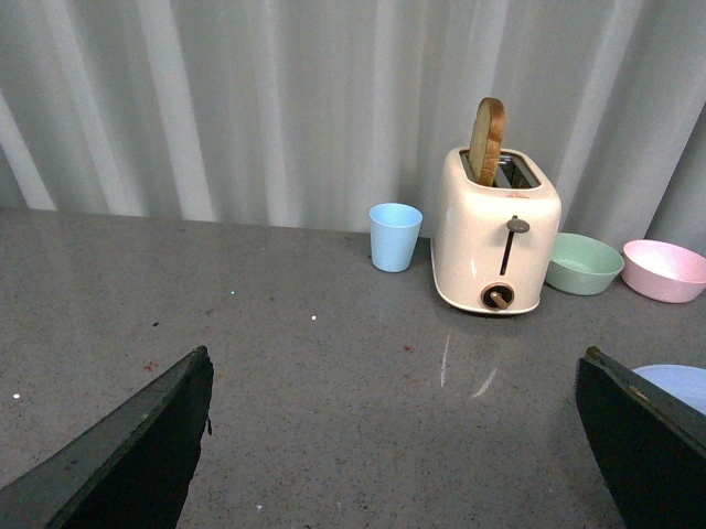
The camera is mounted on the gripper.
Question: Okay, how far behind the point at (x=380, y=479) does the point at (x=204, y=267) sit, in m?
Answer: 0.294 meters more distance.

Question: How far does the point at (x=352, y=45) lie from the point of view of this shot, in m?
Answer: Looks like 0.621 meters.

Question: Estimate how far from the lens the point at (x=521, y=160) is. Answer in m.
Answer: The depth is 0.649 meters.

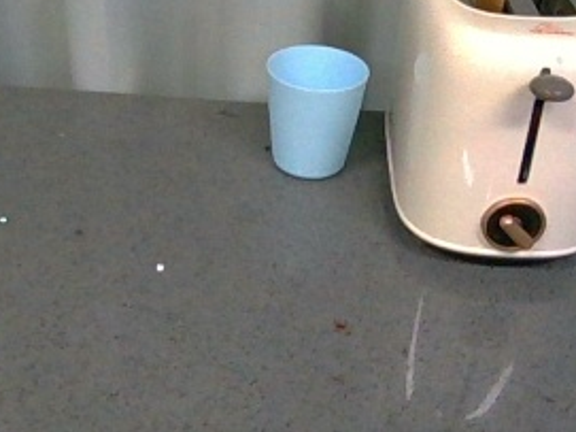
Question: How far does the point at (x=256, y=239) lie from the point of view of this shot, in m?
Answer: Looks like 0.592 meters.

Question: Estimate how far from the lens the point at (x=98, y=188) is. Answer in m.
Answer: The depth is 0.637 meters.

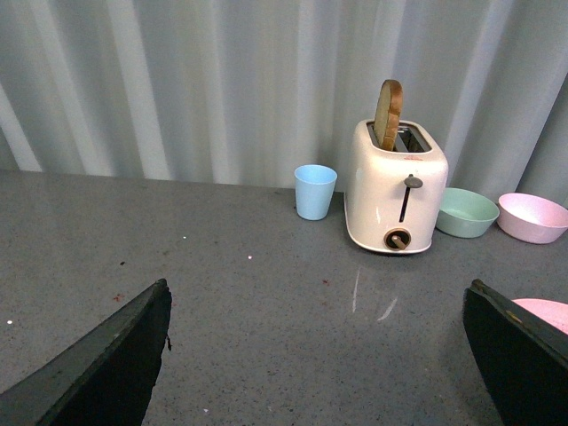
Question: How far does the point at (x=266, y=133) lie from the point of view of this shot, in m?
Answer: Looks like 0.734 meters.

Question: Estimate how far from the lens the point at (x=161, y=397) is. Answer in m.
Answer: The depth is 0.360 meters.

